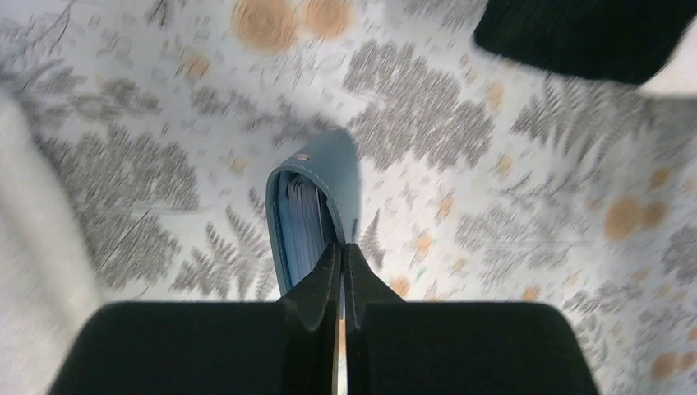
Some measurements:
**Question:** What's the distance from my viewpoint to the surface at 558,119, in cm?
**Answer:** 29.8 cm

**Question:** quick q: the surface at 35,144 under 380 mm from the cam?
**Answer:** Yes

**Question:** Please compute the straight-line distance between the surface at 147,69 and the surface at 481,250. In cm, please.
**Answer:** 28.4 cm

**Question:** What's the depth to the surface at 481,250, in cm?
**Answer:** 30.8 cm

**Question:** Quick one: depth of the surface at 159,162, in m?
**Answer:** 0.226 m

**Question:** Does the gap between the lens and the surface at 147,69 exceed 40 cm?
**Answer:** No

